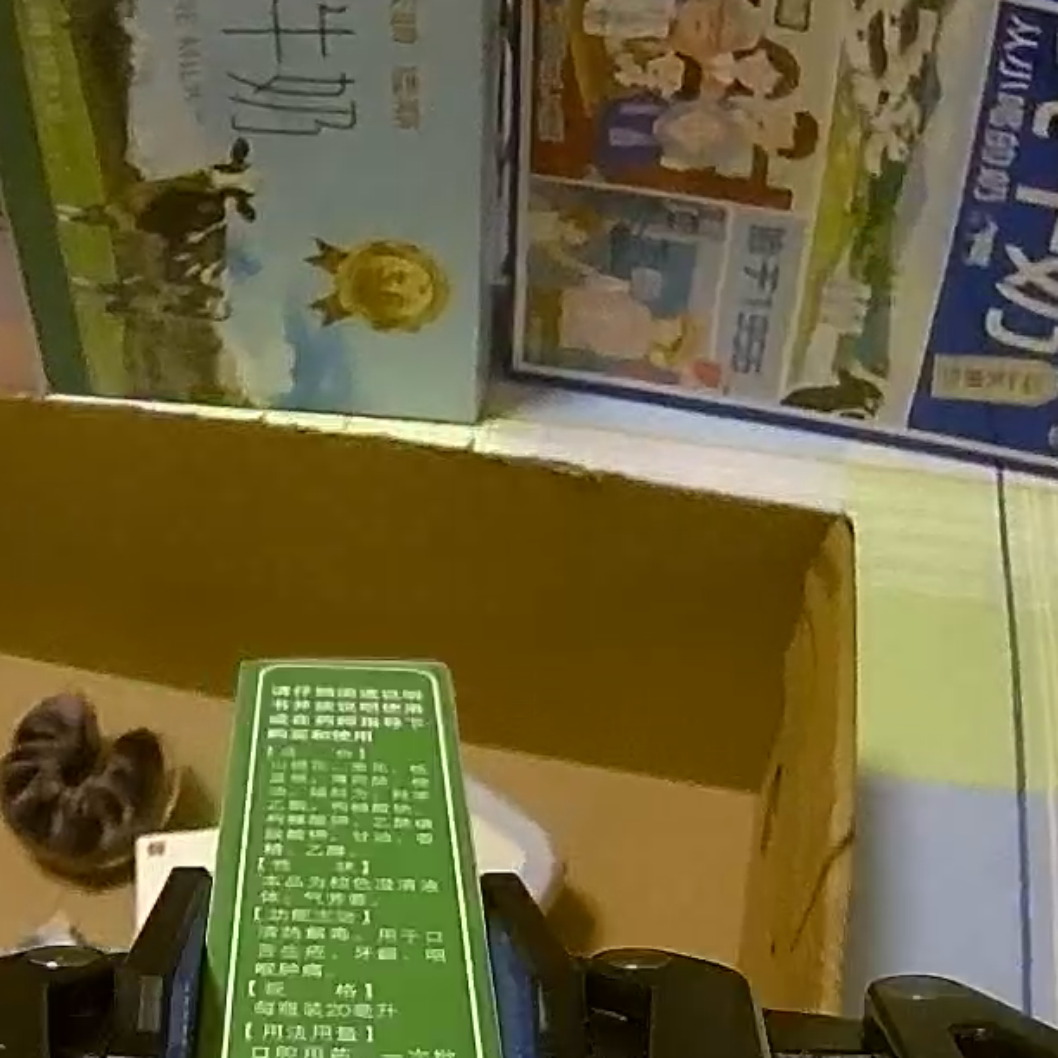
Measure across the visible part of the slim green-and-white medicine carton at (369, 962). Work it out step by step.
Actual size ~ 2.4 cm
Opposite edges: (210, 962), (488, 962)
Size in the image = 488 - 210 = 278 px
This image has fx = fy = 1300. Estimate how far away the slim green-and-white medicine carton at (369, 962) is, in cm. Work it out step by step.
Depth = focal length * actual size / size in the image = 1300 * 2.4 / 278 = 11.2 cm
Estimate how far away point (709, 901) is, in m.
0.403
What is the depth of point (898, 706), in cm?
45.5
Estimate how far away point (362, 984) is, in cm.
10.9
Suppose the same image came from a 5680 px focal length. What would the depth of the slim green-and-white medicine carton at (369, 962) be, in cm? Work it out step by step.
Depth = focal length * actual size / size in the image = 5680 * 2.4 / 278 = 49.0 cm
